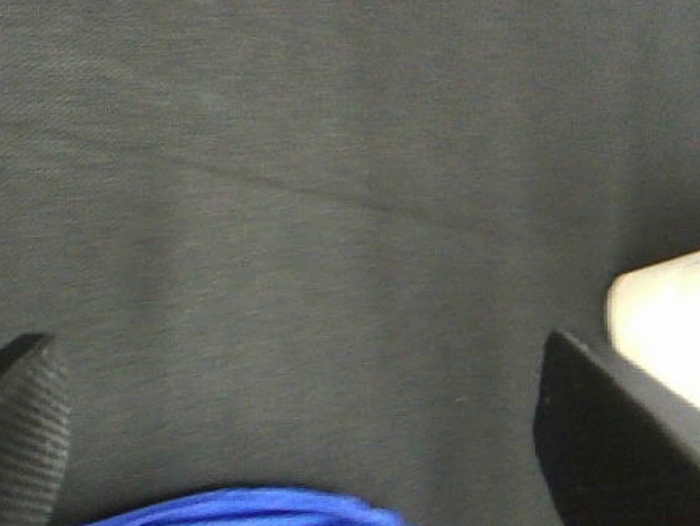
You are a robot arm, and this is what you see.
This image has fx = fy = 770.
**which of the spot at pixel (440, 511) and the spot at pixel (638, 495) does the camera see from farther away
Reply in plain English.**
Of the spot at pixel (440, 511) and the spot at pixel (638, 495), the one with the larger depth is the spot at pixel (440, 511).

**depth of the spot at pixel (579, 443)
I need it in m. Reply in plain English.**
From where the picture was taken, the spot at pixel (579, 443) is about 0.111 metres away.

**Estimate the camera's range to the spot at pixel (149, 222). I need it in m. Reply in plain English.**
The z-distance from the camera to the spot at pixel (149, 222) is 0.294 metres.

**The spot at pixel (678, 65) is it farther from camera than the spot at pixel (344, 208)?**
Yep.

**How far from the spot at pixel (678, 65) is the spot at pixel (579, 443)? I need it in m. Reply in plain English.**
The distance of the spot at pixel (579, 443) from the spot at pixel (678, 65) is about 0.603 metres.

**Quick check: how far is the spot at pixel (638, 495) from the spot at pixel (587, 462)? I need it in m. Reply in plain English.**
The Euclidean distance from the spot at pixel (638, 495) to the spot at pixel (587, 462) measures 0.012 metres.

